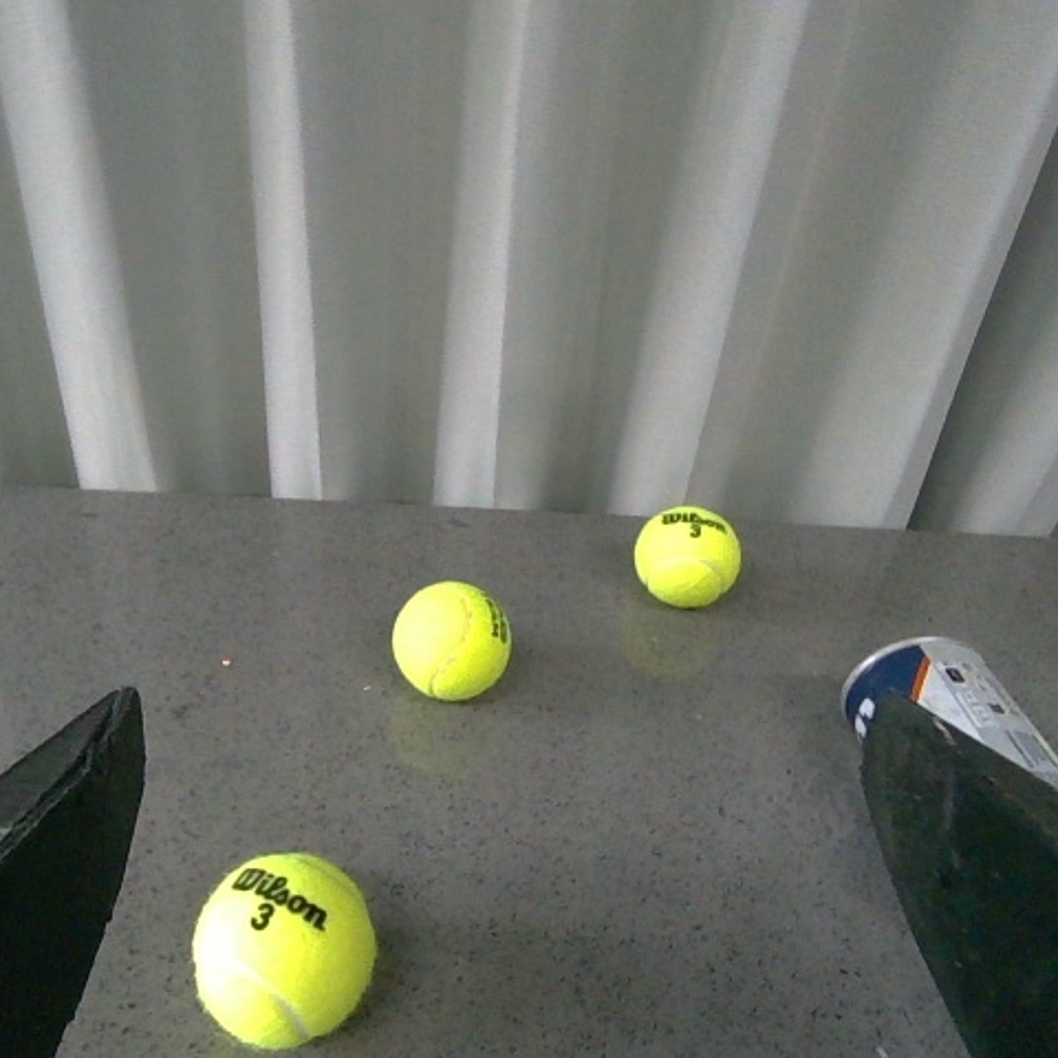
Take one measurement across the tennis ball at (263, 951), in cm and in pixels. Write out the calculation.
Actual span ≈ 6.7 cm
Edges: (192, 951), (375, 951)
Span in the image = 375 - 192 = 183 px
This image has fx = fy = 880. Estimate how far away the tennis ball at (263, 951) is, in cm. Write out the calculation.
Distance from the camera = focal length · actual span / span in the image = 880 · 6.7 / 183 = 32.2 cm
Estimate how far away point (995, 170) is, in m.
0.562
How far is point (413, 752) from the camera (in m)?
0.469
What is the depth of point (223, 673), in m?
0.515
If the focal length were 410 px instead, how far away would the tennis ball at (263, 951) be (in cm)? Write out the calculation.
Distance from the camera = focal length · actual span / span in the image = 410 · 6.7 / 183 = 15.0 cm
